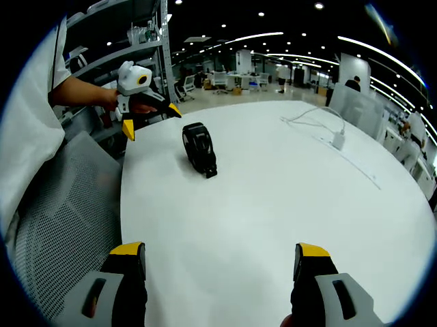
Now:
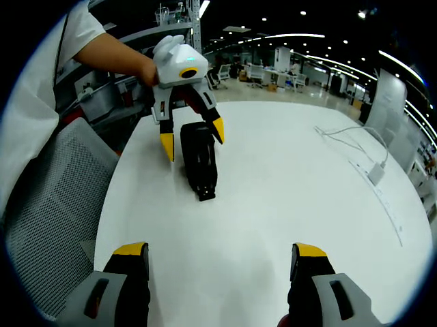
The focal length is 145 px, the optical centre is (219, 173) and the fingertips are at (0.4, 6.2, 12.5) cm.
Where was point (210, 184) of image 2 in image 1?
[211, 165]
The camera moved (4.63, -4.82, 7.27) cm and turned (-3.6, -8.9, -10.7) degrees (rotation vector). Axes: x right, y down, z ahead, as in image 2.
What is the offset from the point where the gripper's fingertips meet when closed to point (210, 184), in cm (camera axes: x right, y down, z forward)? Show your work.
Match in image 1: (211, 165)
Lens distortion: small
Without the rotation = (211, 165) rotated by (3.6, 8.9, 10.7) degrees = (236, 157)
Disparity in y = 157 - 184 = -27 px
Pixels from centre = 157 - 173 = -16 px
Depth = (focal length * move down - pixels from centre * move ahead) / disparity = (145 * (-4.82) - (-16) * 7.27) / (-27) = (-698.9 - (-116.32)) / (-27) = -582.58 / (-27) = 21.6 cm
Right of the camera = (x - centre x) * depth / focal length = (210 - 219) * 21.6 / 145 = -1.3 cm
Down from the camera = (y - centre y) * depth / focal length = (184 - 173) * 21.6 / 145 = 1.6 cm
From the fingertips = (right, down, depth) - fingertips = (-1.3, 1.6, 21.6) - (0.4, 6.2, 12.5) = (-1.7, -4.6, 9.1) cm
Would closing now pinch that exact spot? no
